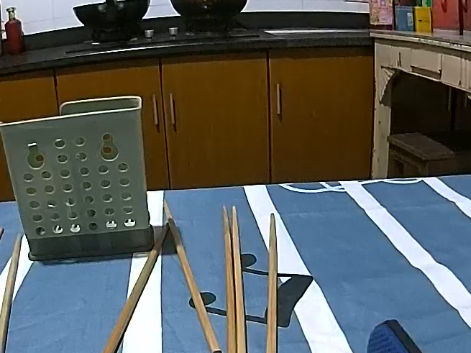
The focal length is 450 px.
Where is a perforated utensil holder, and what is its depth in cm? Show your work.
Location: (75, 164)
Opposite edges: (13, 185), (144, 173)
Size in pixels = √((144 - 13)² + (185 - 173)²) = 132 px
Physical size ≈ 12.5 cm
Distance from the camera = focal length · physical size / size in pixels = 450 · 12.5 / 132 = 42.6 cm
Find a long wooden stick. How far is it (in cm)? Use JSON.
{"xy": [195, 293], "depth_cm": 35.3}
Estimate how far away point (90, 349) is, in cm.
30.1
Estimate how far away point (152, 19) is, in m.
1.916
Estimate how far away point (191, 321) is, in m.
0.327
